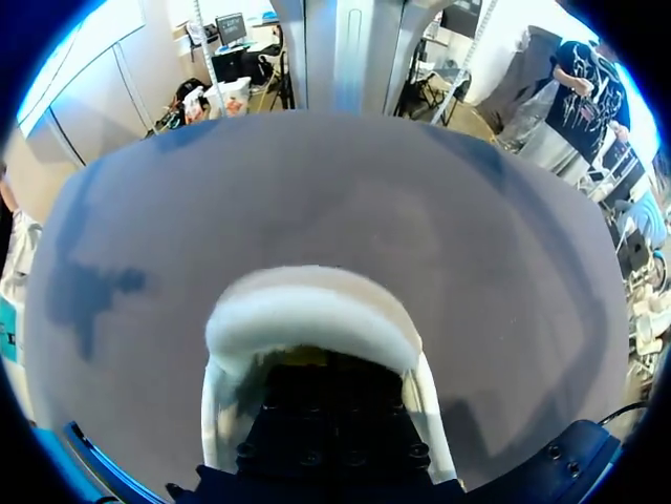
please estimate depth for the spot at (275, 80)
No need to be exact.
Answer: 1676 mm
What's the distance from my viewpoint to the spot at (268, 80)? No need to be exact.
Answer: 1659 mm
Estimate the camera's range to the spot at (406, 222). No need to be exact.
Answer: 185 mm
